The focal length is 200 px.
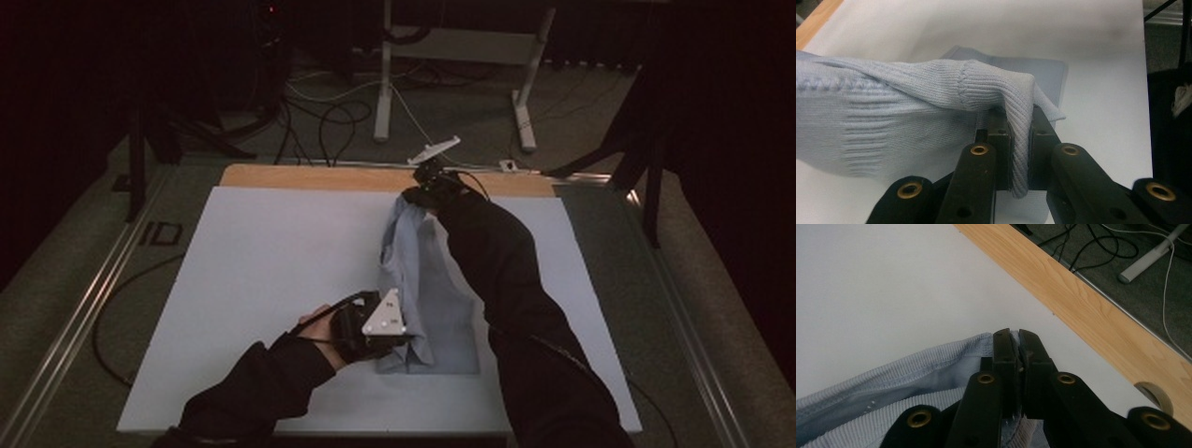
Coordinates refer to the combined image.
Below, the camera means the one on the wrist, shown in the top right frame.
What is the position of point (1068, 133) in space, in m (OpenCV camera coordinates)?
(0.074, 0.022, 0.198)

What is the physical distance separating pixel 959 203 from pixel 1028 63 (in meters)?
0.21

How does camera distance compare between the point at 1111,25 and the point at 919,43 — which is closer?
the point at 1111,25

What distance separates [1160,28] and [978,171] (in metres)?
1.42

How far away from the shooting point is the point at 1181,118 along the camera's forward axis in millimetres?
234

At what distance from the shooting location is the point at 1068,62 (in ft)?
0.77

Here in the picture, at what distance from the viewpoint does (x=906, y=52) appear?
29.4cm

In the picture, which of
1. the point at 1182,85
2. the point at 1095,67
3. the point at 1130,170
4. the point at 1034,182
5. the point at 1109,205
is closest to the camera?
the point at 1109,205

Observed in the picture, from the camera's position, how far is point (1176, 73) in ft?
0.90

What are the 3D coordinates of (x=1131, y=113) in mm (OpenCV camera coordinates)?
(136, 2, 196)

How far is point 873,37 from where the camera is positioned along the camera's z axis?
32.5 cm

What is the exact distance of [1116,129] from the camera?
19.2 cm

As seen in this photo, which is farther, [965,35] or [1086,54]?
[965,35]

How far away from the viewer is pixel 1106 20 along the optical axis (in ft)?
0.84

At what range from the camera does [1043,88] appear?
22.4 centimetres

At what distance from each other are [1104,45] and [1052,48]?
6.0 centimetres

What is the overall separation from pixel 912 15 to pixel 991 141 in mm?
335
